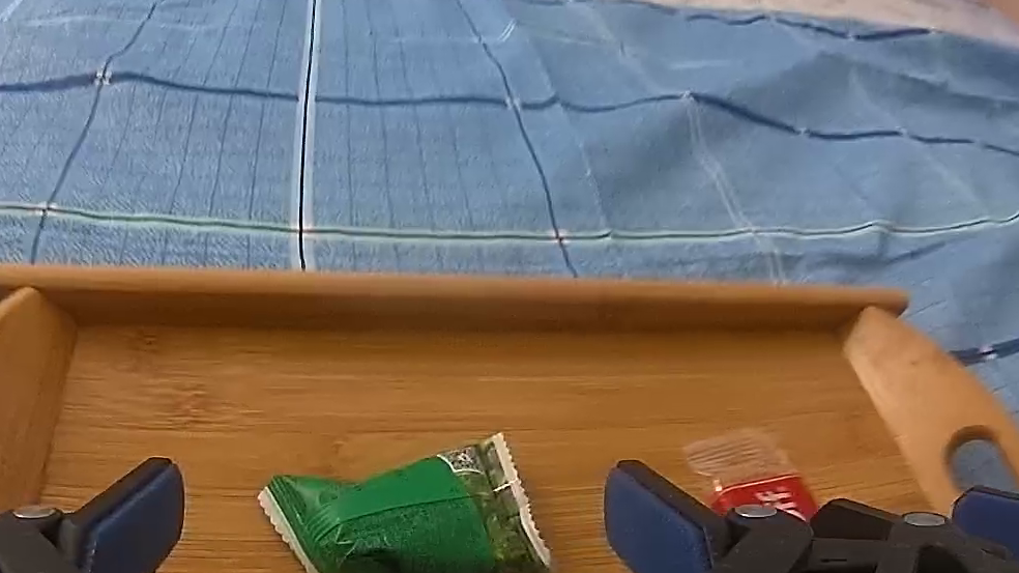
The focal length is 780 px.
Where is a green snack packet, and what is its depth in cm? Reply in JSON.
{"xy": [410, 526], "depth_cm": 18.0}
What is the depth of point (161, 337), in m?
0.242
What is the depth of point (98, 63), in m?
0.393
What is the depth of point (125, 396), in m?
0.224
